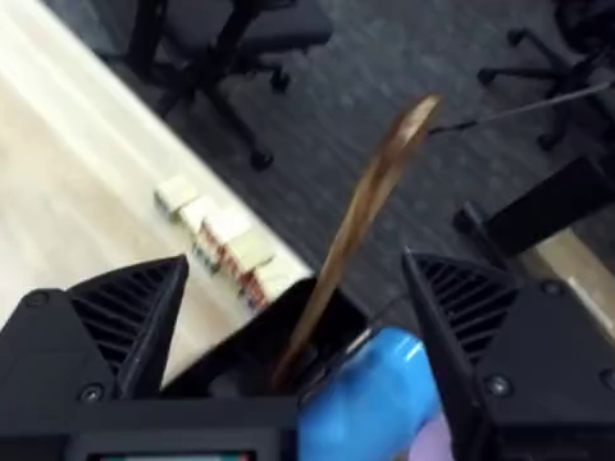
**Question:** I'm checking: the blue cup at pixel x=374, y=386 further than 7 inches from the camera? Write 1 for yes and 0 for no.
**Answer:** 1

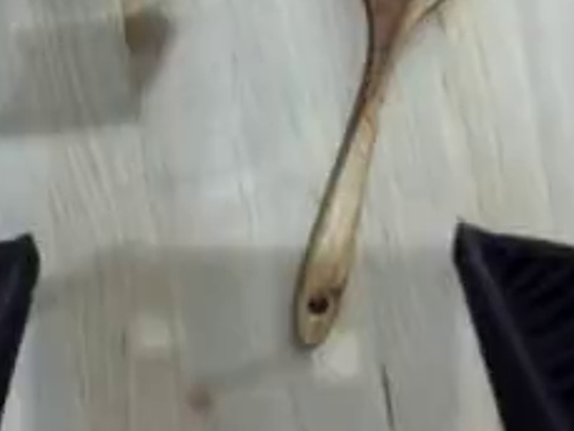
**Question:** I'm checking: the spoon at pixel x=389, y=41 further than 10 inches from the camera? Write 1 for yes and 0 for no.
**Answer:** 1

